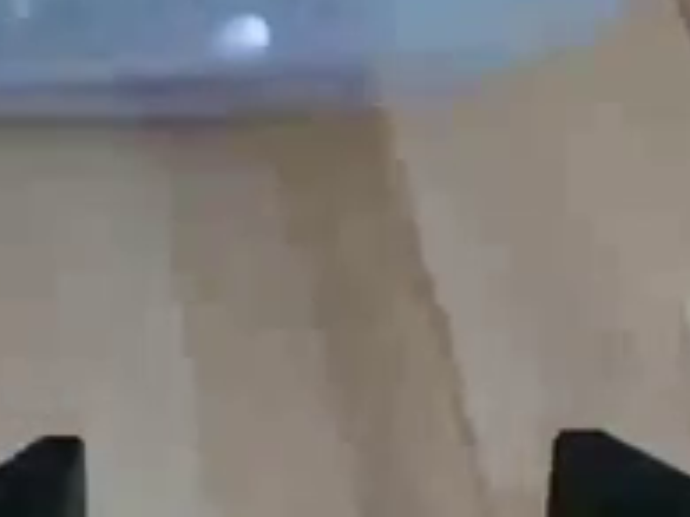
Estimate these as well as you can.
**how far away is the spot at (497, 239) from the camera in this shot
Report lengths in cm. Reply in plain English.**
Along the camera's viewing axis, the spot at (497, 239) is 21.1 cm out.

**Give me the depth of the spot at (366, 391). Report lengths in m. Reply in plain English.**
The distance from the camera to the spot at (366, 391) is 0.189 m.

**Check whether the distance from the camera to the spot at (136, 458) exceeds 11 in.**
no

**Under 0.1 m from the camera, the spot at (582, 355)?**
no

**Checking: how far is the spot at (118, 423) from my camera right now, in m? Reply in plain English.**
The spot at (118, 423) has a depth from the camera of 0.177 m.

